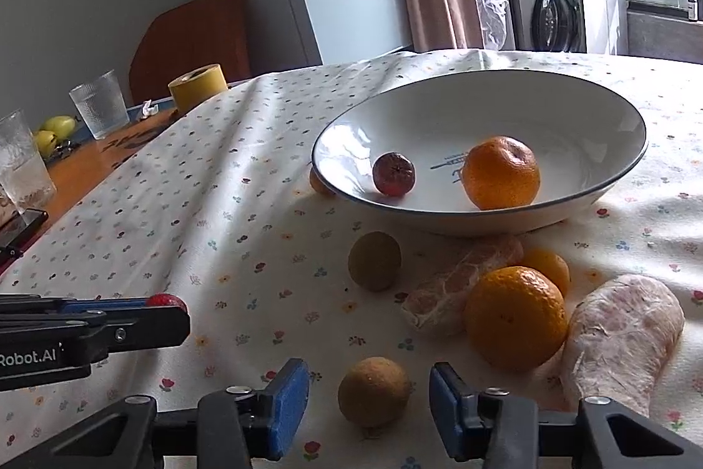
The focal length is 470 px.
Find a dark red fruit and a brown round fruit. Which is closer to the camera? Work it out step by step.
Dark red fruit: at (393, 173), depth ≈ 27.3 cm
Brown round fruit: at (374, 391), depth ≈ 16.3 cm
Depths: 16.3 < 27.3
Closer to the camera: brown round fruit
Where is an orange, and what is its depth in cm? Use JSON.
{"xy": [501, 172], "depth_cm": 22.5}
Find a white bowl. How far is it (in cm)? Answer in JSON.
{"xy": [591, 196], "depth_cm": 19.4}
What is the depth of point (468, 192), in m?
0.24
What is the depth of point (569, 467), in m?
0.13
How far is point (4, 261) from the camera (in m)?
0.40
